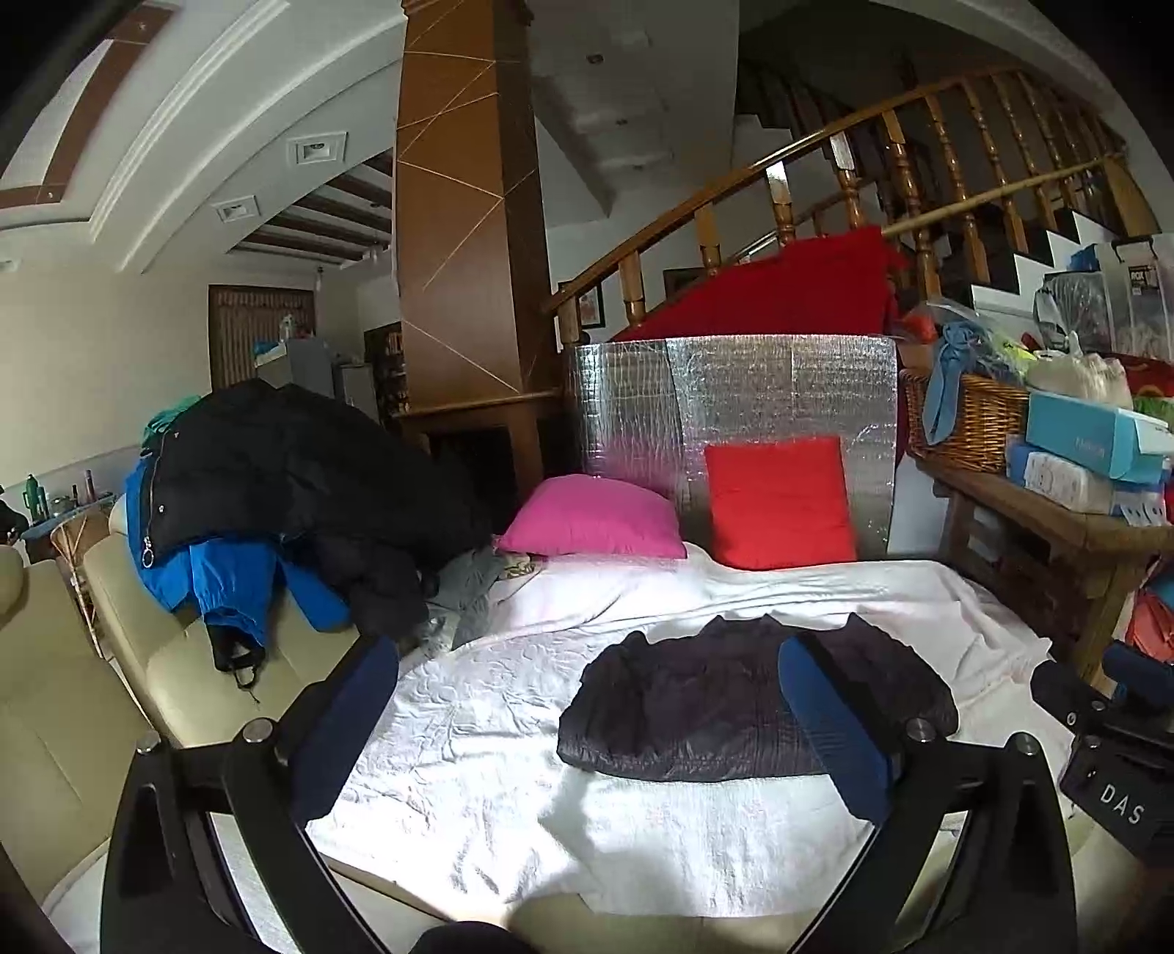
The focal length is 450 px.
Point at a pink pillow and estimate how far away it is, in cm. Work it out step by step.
Pixel: (577, 511)
Edge pixels: (518, 513), (676, 517)
Span in the image = √((676 − 518)² + (517 − 513)²) = 158 px
True span ≈ 35.8 cm
Depth = focal length × true span ÷ span in the image = 450 × 35.8 ÷ 158 = 102.0 cm
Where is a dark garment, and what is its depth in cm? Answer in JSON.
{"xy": [695, 707], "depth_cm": 50.8}
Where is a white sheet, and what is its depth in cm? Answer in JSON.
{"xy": [462, 806], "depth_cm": 44.3}
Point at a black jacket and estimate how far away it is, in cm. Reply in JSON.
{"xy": [287, 465], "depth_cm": 60.9}
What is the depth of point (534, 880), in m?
0.34
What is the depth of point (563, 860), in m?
0.36
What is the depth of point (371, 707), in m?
0.10
